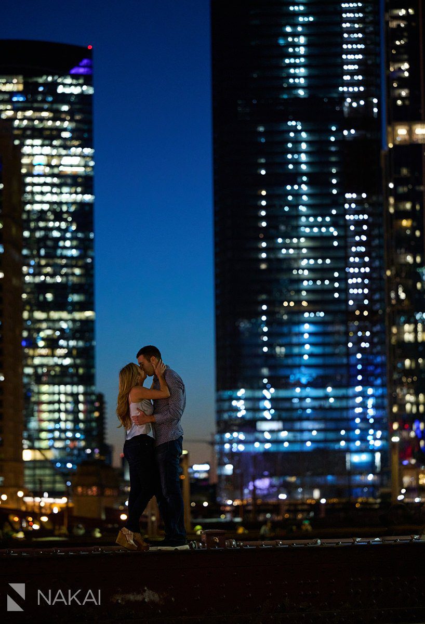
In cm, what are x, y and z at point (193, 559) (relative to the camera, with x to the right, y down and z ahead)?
(-17, 221, 994)

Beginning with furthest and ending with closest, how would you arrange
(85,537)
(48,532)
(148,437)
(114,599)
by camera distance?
(48,532), (85,537), (148,437), (114,599)

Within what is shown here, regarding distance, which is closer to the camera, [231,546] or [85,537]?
[231,546]

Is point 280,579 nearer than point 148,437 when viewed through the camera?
Yes

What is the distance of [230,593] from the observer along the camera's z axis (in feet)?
32.5

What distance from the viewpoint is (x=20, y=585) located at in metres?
9.63

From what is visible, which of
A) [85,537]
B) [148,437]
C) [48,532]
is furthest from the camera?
[48,532]

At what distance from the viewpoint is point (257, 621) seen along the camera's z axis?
9766mm

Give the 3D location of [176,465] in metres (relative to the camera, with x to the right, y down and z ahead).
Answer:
(-0.38, 1.62, 11.76)

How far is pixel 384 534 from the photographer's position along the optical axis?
45.2 ft

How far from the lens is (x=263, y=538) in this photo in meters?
17.0

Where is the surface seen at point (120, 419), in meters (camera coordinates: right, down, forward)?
(-0.99, 1.16, 11.97)

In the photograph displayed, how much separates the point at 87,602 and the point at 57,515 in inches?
2688

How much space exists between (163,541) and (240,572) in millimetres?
1643

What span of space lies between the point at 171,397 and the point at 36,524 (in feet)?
202

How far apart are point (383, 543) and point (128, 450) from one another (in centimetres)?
294

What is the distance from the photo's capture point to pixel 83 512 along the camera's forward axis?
244 ft

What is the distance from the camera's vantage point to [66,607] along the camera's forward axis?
31.5ft

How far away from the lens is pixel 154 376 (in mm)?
12211

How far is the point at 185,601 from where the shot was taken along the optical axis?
9797mm

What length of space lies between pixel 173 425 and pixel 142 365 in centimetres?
73

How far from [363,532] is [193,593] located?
577 cm

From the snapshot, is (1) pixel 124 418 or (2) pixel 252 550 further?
(1) pixel 124 418
